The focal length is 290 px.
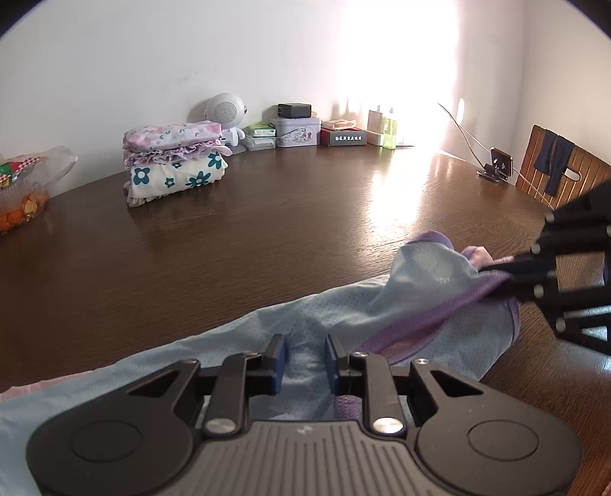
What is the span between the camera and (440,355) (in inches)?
6.24

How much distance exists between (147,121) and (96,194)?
0.202 metres

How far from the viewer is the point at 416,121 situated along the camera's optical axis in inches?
29.41

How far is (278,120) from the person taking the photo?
0.543 meters

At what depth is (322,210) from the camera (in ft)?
1.080

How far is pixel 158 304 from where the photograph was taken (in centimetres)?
20.2

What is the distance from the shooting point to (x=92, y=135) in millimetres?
426

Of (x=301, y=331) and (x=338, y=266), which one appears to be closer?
(x=301, y=331)

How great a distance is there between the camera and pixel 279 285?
223mm

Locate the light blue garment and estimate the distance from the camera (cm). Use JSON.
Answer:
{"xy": [336, 316], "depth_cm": 17.3}

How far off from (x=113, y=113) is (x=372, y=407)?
0.671 m

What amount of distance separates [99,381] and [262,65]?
655 mm

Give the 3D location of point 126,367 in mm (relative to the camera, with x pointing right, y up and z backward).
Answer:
(-109, -56, -142)

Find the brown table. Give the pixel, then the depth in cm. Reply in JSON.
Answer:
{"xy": [266, 229], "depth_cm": 29.1}

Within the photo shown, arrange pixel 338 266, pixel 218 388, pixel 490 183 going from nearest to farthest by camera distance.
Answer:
1. pixel 218 388
2. pixel 338 266
3. pixel 490 183

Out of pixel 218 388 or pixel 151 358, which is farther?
pixel 151 358

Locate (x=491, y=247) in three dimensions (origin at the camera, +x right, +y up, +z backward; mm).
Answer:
(220, 34, -284)

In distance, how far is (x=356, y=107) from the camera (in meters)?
0.655

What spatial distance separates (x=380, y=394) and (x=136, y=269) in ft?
0.805
